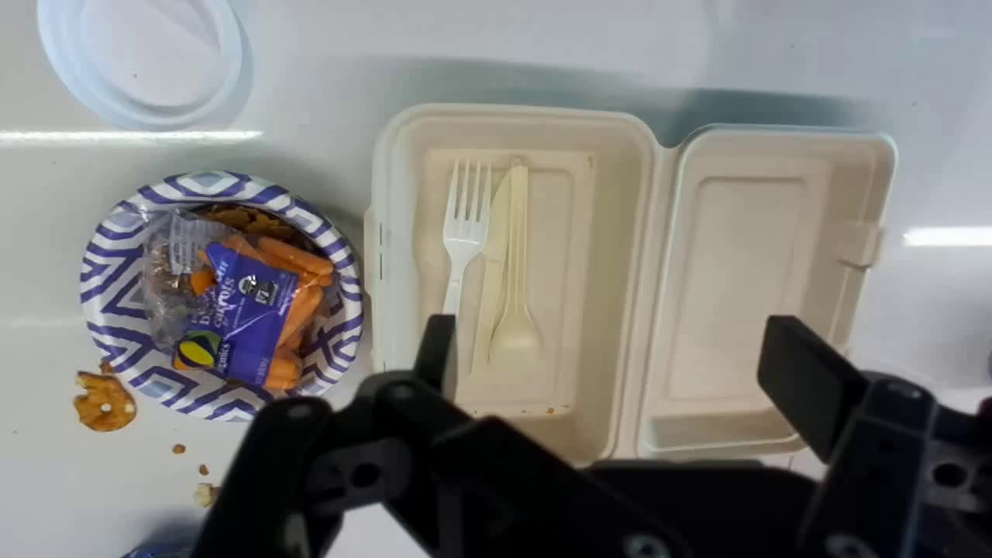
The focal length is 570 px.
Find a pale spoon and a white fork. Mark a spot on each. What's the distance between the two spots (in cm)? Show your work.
Pale spoon: pixel (516, 334), depth: about 38.3 cm
White fork: pixel (466, 225), depth: about 35.4 cm
Offset across the image: about 7.7 cm
Depth offset = 38.3 - 35.4 = 2.9 cm
Distance = sqrt(offset across the image^2 + depth offset^2) = sqrt(7.7^2 + 2.9^2) = 8.2 cm
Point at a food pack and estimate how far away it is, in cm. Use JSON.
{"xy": [658, 272], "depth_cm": 34.0}
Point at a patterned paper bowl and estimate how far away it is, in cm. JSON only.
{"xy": [117, 287], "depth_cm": 31.3}
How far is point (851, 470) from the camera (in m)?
0.085
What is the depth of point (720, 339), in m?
0.404
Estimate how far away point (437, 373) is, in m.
0.126
